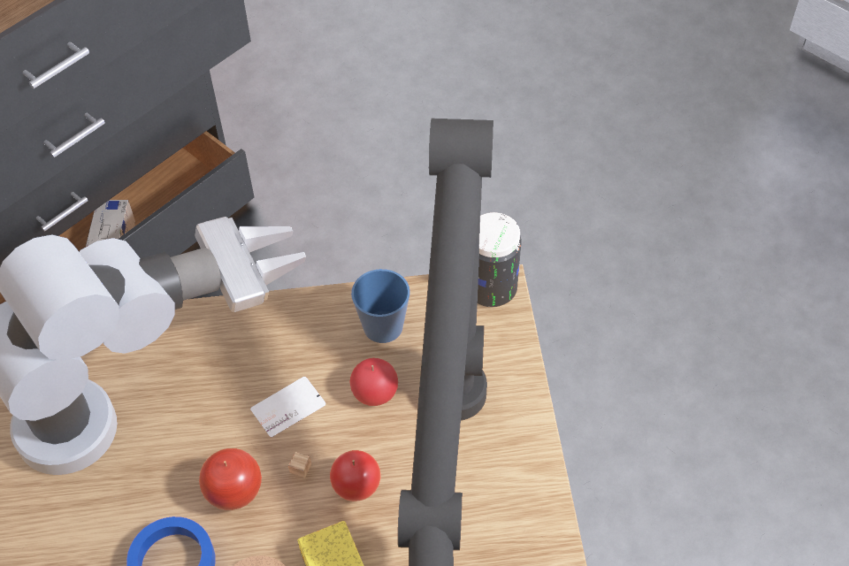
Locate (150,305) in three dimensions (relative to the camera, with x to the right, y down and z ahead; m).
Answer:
(-0.336, 0.028, 1.432)

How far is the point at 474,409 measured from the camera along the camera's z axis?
151.3 cm

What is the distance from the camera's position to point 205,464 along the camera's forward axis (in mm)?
1427

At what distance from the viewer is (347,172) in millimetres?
2609

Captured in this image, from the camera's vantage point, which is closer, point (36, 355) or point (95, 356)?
point (36, 355)

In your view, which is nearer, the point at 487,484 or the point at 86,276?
the point at 86,276

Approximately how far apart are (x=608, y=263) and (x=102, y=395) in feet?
4.079

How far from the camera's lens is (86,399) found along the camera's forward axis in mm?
1513

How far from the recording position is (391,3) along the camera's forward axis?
294.4cm

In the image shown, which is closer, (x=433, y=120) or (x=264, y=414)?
(x=433, y=120)

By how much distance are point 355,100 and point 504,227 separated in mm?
1271

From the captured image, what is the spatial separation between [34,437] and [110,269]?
250 millimetres

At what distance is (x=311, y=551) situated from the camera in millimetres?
1383

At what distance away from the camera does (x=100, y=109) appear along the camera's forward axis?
1.913 metres

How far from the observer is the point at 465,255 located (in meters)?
1.270

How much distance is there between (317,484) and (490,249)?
1.232 feet

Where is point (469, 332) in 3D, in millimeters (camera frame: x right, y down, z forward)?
(54, 61, 1419)
